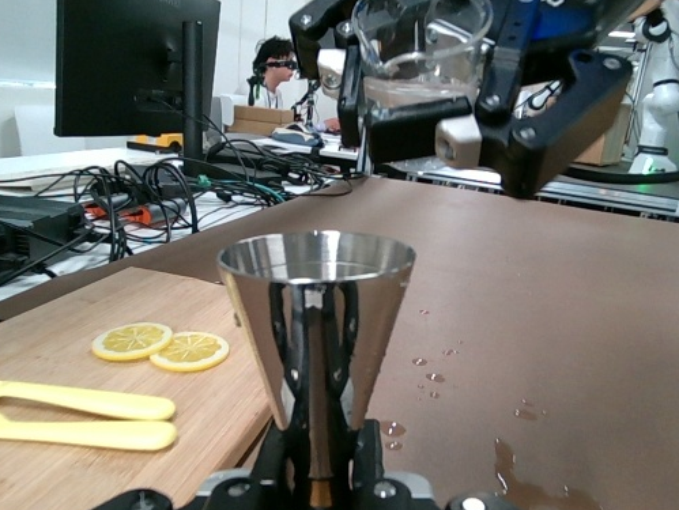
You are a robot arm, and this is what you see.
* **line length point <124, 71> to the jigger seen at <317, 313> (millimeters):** 1018
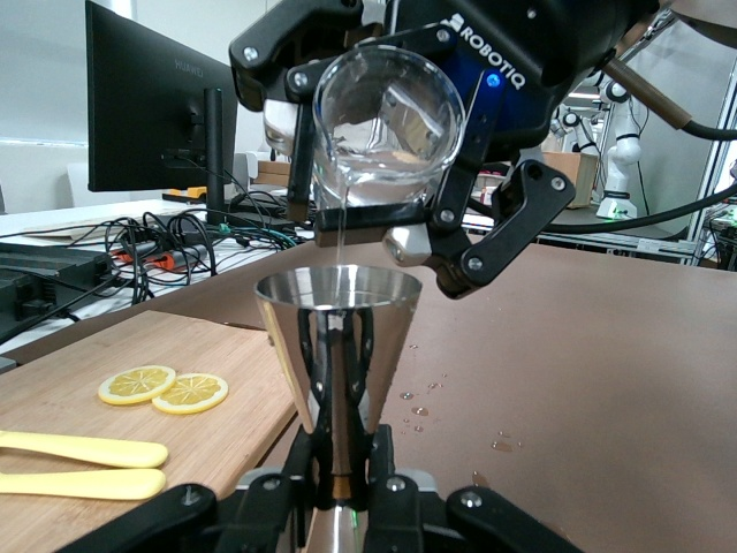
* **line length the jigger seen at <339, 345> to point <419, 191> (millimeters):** 90
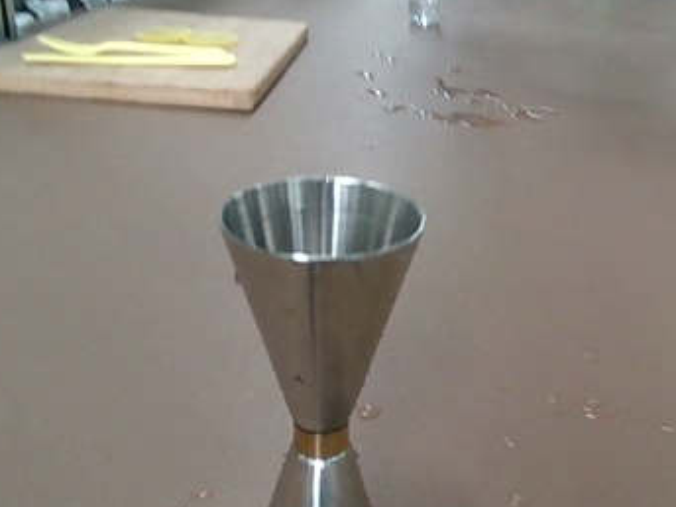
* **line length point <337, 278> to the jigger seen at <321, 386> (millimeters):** 36
